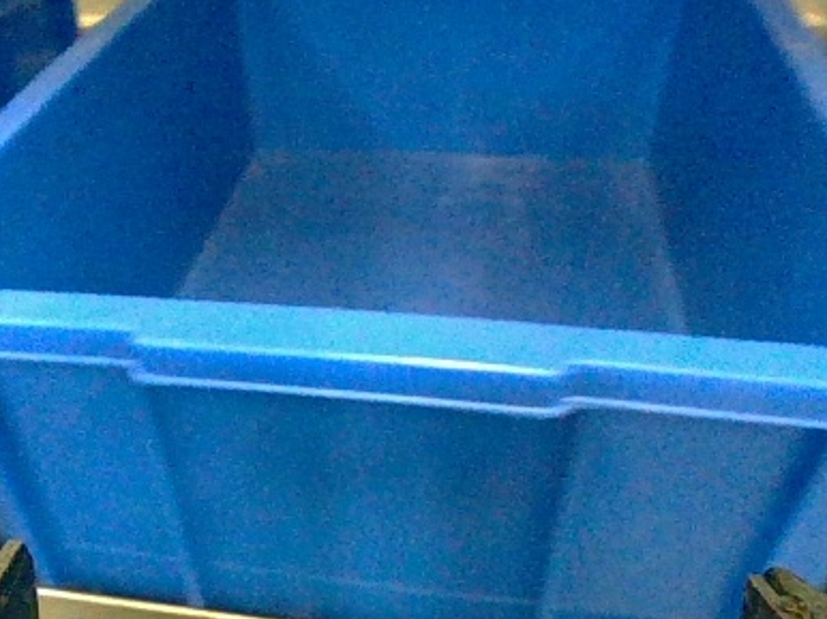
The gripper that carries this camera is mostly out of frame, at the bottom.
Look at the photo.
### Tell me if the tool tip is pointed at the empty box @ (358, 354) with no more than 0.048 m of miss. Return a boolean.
True

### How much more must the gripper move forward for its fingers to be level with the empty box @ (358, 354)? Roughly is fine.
Close to 0.12 m.

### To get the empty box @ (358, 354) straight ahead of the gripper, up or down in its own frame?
The gripper should go down.

